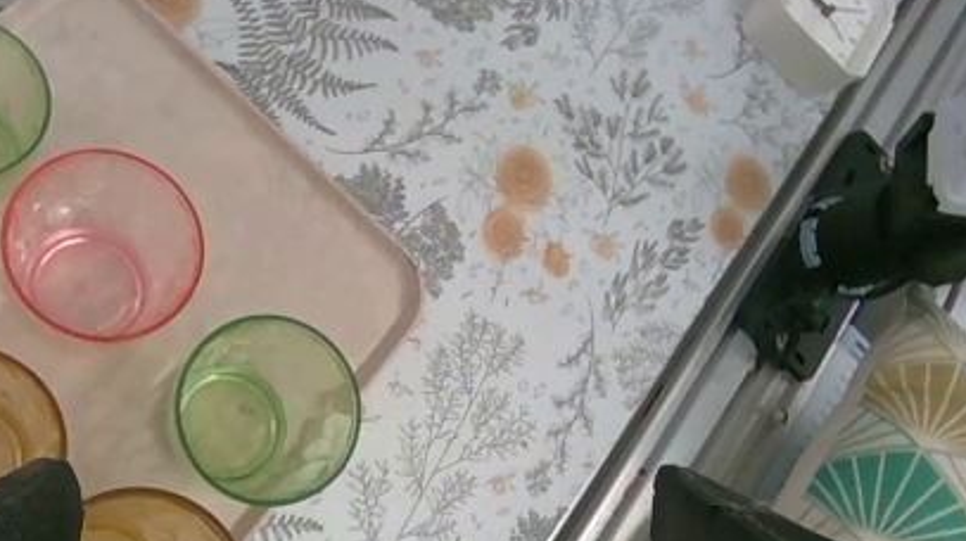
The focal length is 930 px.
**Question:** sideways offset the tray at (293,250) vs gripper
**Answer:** left by 3.9 cm

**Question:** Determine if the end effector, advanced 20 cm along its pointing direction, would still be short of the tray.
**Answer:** yes

